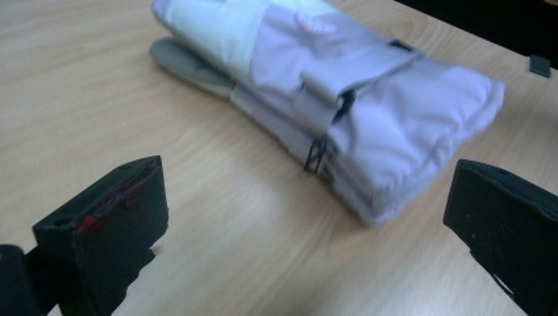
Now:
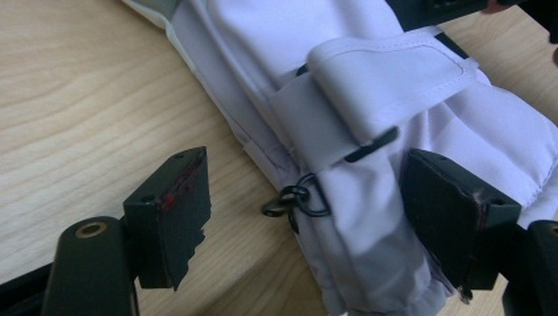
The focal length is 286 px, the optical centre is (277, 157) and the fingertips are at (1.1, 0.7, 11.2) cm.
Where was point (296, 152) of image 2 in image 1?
[315, 132]
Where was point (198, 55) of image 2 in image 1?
[251, 104]
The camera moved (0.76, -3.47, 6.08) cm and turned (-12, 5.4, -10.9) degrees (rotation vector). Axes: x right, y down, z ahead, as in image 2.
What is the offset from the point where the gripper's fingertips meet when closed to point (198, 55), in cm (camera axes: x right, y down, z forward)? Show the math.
Same point in image 1: (251, 104)
Lens distortion: small
Corrected for the turn = (251, 104) rotated by (12, -5.4, 10.9) degrees = (238, 31)
Shift in x = 238 − 198 = 40 px
Pixels from centre = 238 − 277 = -39 px
Depth = (focal length × move right − pixels from centre × move ahead) ÷ shift = (286 × 0.76 − (-39) × 6.08) ÷ 40 = (217.36 − (-237.12)) ÷ 40 = 454.48 ÷ 40 = 11.4 cm
Right of the camera = (x − centre x) × depth ÷ focal length = (198 − 277) × 11.4 ÷ 286 = -3.1 cm
Down from the camera = (y − centre y) × depth ÷ focal length = (55 − 157) × 11.4 ÷ 286 = -4.1 cm
From the fingertips = (right, down, depth) − fingertips = (-3.1, -4.1, 11.4) − (1.1, 0.7, 11.2) = (-4.2, -4.8, 0.2) cm
Between the fingers? no
